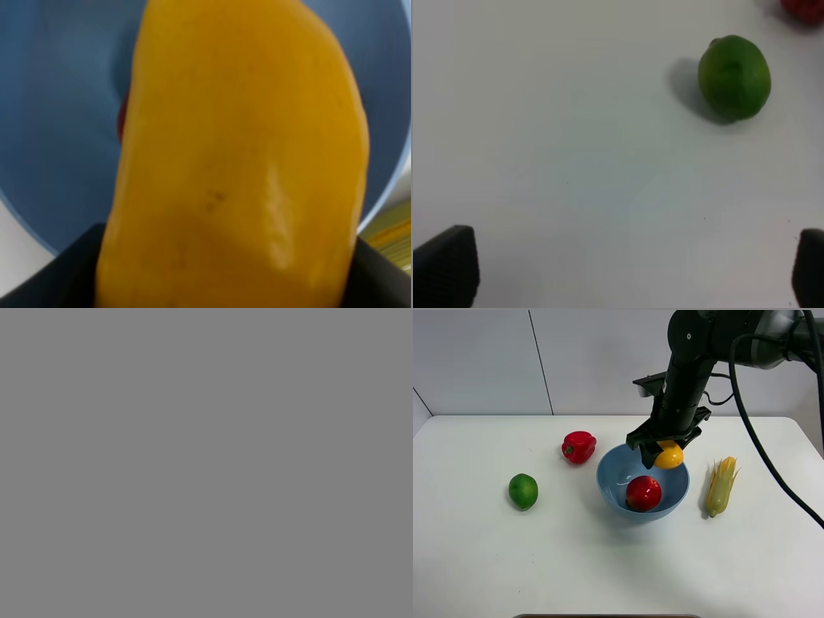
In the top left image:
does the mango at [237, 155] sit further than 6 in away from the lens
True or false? False
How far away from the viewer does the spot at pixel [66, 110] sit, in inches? Approximately 9.1 in
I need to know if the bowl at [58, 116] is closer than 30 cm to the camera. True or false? True
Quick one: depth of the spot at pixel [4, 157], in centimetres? Approximately 19.4 cm
